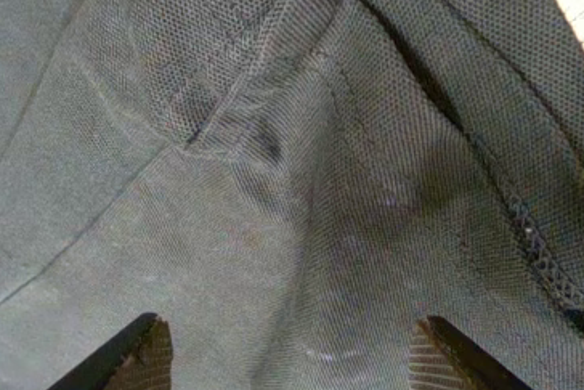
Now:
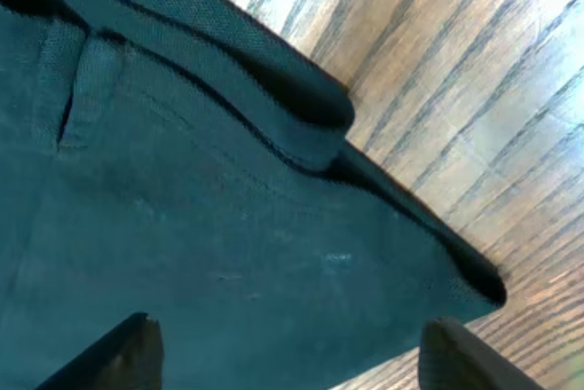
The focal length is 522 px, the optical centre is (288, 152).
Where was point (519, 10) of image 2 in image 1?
out of view
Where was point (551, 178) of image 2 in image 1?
out of view
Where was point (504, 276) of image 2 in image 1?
out of view
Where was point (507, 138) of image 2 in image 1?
out of view
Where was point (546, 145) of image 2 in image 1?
out of view
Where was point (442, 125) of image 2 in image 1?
out of view
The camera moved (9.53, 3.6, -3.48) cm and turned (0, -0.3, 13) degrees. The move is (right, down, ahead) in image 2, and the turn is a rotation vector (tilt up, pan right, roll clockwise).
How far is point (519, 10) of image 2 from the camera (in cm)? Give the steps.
Same point in image 1: out of view, so can't triangulate
Estimated depth ≈ 11.5 cm
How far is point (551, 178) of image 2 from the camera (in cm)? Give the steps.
Same point in image 1: out of view, so can't triangulate
Estimated depth ≈ 13.6 cm
